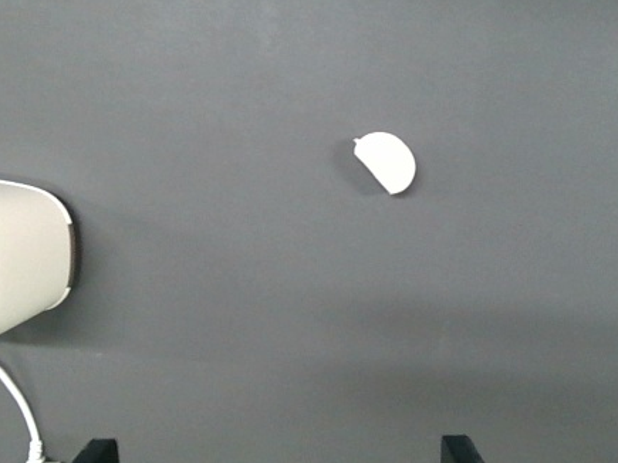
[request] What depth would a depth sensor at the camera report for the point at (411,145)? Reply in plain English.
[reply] It's 554 millimeters away.
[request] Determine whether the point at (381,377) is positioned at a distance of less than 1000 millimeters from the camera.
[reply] yes
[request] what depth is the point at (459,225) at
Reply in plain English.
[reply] Depth: 563 millimeters.
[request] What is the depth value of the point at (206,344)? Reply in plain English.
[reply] The point at (206,344) sits about 606 millimeters away.
